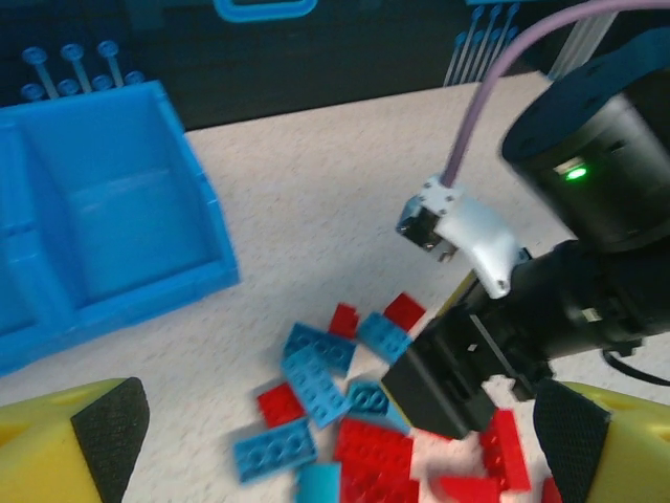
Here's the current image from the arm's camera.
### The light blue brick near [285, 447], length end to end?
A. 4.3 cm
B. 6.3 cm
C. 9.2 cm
B

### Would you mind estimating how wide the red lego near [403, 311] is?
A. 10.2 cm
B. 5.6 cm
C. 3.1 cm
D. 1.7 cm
C

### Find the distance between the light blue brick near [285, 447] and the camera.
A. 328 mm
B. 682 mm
A

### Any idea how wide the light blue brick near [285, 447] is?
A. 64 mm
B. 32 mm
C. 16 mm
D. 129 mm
B

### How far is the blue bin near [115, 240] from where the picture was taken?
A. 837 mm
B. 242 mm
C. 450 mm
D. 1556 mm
C

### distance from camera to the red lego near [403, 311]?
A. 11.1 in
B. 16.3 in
B

